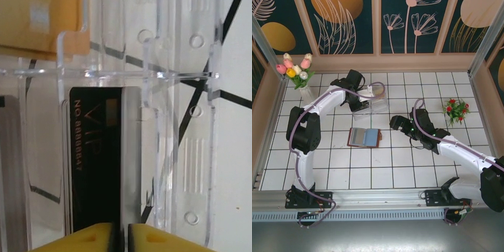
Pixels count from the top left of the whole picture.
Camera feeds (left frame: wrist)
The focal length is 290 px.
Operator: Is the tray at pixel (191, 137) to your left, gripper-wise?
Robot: No.
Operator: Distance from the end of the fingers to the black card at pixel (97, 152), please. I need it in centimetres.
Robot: Roughly 3.1 cm.
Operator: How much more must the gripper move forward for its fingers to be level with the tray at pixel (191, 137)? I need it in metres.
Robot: Roughly 0.072 m.
